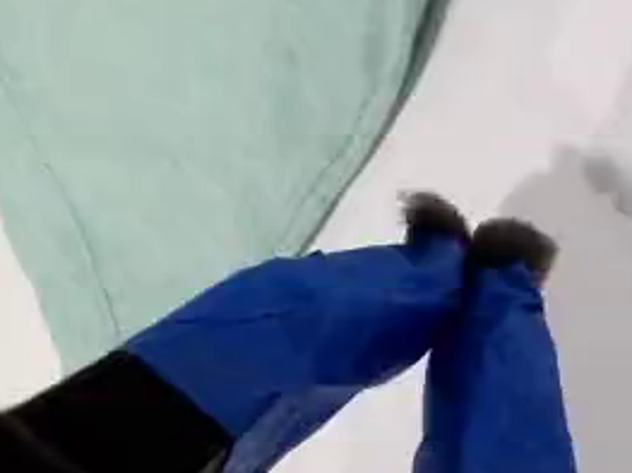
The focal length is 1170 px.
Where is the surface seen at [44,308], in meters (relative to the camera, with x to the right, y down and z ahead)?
(-0.081, 0.022, 0.365)

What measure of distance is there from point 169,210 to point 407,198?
8.7 cm

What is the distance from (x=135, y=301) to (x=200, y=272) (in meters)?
0.030

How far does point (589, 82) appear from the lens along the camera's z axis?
0.227 meters

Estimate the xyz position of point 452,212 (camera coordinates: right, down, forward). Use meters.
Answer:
(0.029, -0.005, 0.250)

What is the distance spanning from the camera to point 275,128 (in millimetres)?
290

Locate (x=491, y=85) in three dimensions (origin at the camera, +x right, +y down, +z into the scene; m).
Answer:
(0.036, -0.031, 0.244)

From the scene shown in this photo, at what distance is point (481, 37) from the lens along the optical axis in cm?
24.7

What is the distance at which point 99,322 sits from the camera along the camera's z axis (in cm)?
34.4

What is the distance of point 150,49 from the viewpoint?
0.326 metres

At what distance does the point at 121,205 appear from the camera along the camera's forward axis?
0.337 meters

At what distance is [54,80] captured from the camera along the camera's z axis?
0.361 meters

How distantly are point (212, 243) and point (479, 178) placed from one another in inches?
3.44

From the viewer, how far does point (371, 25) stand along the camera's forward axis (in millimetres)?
265

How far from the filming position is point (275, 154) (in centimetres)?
29.1
